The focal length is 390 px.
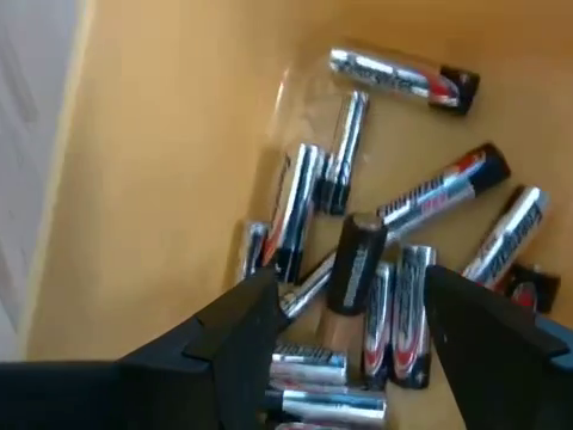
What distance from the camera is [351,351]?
0.473ft

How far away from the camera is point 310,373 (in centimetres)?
13.8

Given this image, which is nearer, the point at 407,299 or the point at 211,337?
the point at 211,337

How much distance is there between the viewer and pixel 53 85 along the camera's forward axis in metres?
0.17

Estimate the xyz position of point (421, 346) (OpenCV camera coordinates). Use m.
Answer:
(0.048, 0.047, 0.133)

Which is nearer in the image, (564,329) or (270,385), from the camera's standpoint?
(564,329)

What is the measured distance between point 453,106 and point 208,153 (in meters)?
0.09

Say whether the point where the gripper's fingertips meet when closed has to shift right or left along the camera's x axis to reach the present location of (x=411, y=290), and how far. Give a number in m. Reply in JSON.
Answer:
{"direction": "right", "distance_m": 0.024}

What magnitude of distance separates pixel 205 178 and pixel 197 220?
0.02 m

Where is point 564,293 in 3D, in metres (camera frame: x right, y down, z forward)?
(0.097, 0.027, 0.126)

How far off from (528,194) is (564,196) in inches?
0.53

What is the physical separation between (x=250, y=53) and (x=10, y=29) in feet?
0.37

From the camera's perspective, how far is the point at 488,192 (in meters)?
0.13

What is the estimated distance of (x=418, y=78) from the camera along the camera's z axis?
5.30 inches

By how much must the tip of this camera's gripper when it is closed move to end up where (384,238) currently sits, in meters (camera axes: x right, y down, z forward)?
(0.014, -0.010, 0.024)

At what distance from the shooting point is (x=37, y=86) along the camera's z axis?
17.7 centimetres

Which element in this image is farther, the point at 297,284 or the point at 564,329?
the point at 297,284

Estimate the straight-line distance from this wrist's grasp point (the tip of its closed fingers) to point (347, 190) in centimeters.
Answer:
4.4

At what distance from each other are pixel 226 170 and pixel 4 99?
110mm

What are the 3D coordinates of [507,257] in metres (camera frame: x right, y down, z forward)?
(0.076, 0.015, 0.126)

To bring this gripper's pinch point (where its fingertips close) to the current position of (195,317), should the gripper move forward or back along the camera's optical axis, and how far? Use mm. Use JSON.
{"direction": "back", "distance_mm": 34}

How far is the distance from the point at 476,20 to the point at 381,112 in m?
0.04

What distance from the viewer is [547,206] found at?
126mm

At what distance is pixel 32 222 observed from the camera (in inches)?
7.12

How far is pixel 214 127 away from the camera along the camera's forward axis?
6.16 inches
